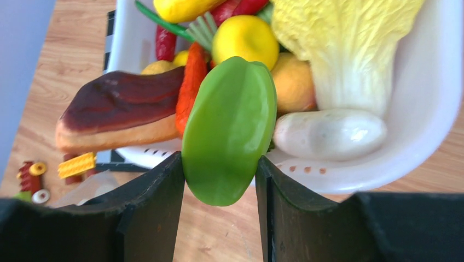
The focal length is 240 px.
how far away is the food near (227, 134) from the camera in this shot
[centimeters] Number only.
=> 12.5
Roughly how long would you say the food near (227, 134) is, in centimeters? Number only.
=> 8.8
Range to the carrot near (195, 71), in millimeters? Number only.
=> 274
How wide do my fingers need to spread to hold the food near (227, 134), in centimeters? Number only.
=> 4.6
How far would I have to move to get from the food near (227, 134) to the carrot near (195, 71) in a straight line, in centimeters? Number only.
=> 16.9
